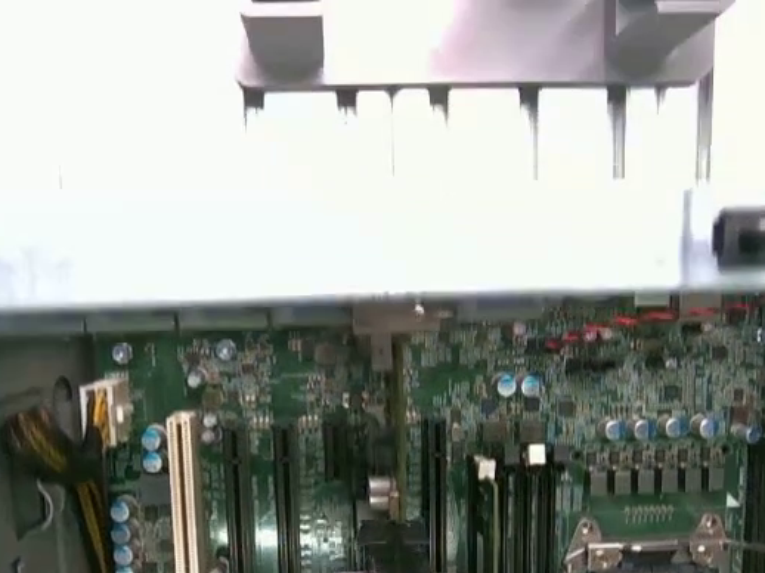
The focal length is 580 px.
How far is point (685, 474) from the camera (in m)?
0.246
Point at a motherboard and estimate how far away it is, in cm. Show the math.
Location: (570, 443)
Edges: (110, 479), (750, 479)
Apparent span = 750 − 110 = 640 px
Actual span ≈ 27.6 cm
Depth = focal length × actual span ÷ apparent span = 580 × 27.6 ÷ 640 = 25.0 cm
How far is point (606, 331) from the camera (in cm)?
23.3
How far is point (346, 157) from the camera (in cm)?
25.2
